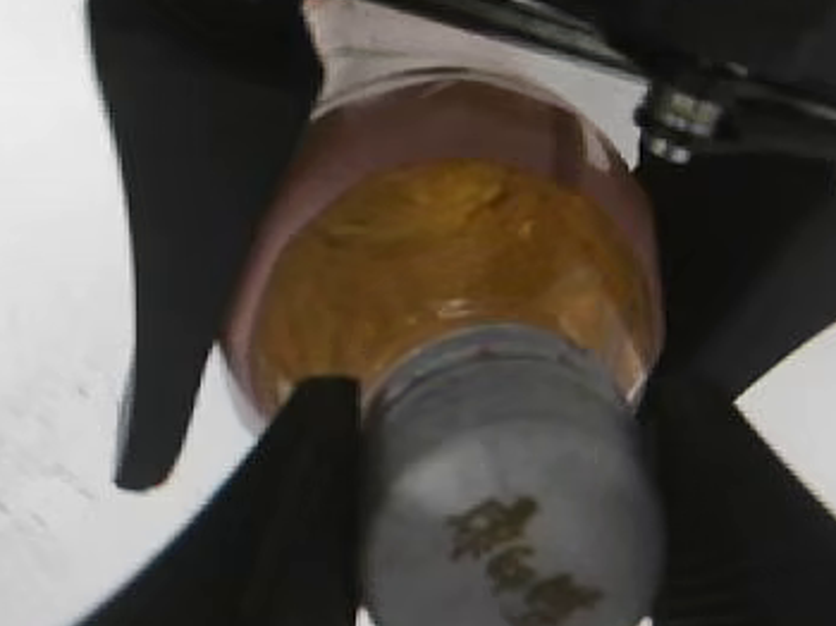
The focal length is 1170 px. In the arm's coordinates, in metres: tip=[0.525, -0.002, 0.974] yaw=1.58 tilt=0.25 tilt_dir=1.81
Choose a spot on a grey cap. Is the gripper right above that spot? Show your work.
Grey cap: pixel (507, 536)
Spot straight below the gripper: (512, 473)
Offset right in the image: about -0.005 m
Offset up in the image: about 0.007 m (measured parallel to the ground, though from here the point appears below the landing spot)
Image right, in the arm's axes = (cos(yaw), sin(yaw)) = (cos(1.58), sin(1.58)) = (-0.009, 1.000)
Image up, in the arm's axes = (-sin(yaw), cos(yaw)) = (-1.000, -0.009)
Move = offset right * image right + offset up * image up = -0.005 * (-0.009, 1.000) + 0.007 * (-1.000, -0.009) = (-0.007, -0.005) m
Goal = tip + move = (0.525, -0.002) + (-0.007, -0.005) = (0.518, -0.007) m
Length of the move = sqrt((-0.007)^2 + (-0.005)^2) = 0.009 m
Lined up (within 0.02 m)? 0.009 < 0.02, so yes
